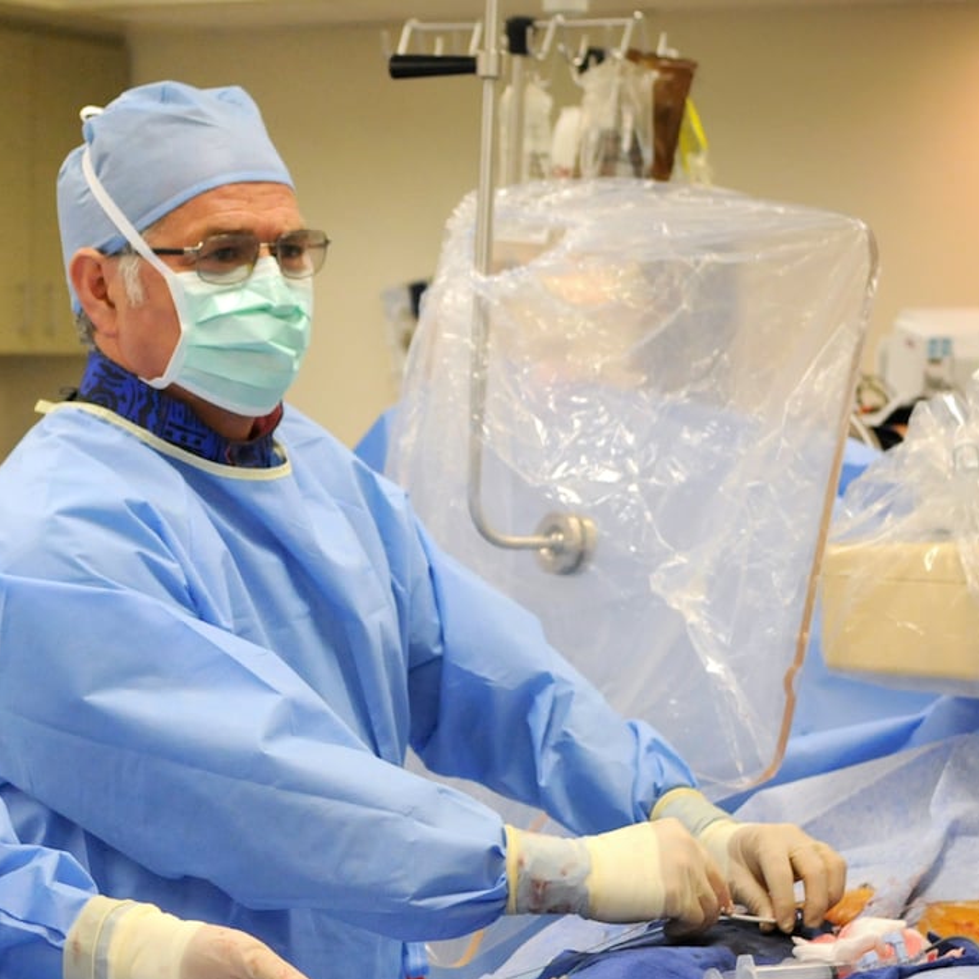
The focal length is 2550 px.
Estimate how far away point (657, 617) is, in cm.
301.9
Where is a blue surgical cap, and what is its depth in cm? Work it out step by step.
Position in the image: (161, 157)
Endpoints: (55, 204), (258, 114)
Span in the image = √((258 - 55)² + (204 - 114)²) = 222 px
Real span ≈ 20.9 cm
Depth = focal length × real span / span in the image = 2550 × 20.9 / 222 = 240.1 cm
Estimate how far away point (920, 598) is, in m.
2.620
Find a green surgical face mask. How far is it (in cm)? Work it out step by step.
Position in the image: (227, 325)
Endpoints: (82, 154), (286, 387)
Span in the image = √((286 - 82)² + (387 - 154)²) = 310 px
Real span ≈ 29.5 cm
Depth = focal length × real span / span in the image = 2550 × 29.5 / 310 = 242.7 cm
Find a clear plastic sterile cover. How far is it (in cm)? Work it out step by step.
Position in the image: (651, 436)
Endpoints: (595, 178), (722, 789)
Span in the image = √((722 - 595)² + (789 - 178)²) = 624 px
Real span ≈ 74.6 cm
Depth = focal length × real span / span in the image = 2550 × 74.6 / 624 = 304.9 cm
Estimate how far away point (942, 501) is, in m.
2.678
